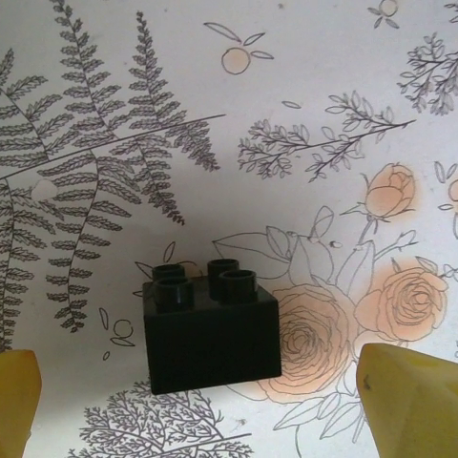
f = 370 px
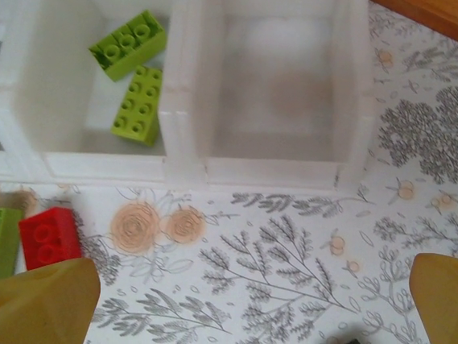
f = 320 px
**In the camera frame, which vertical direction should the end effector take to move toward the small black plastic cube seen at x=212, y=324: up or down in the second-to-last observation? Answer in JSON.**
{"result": "up"}

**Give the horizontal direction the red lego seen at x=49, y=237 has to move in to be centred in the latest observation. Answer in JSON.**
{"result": "right"}

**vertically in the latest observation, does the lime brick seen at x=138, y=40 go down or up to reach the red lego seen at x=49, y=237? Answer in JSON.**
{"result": "down"}

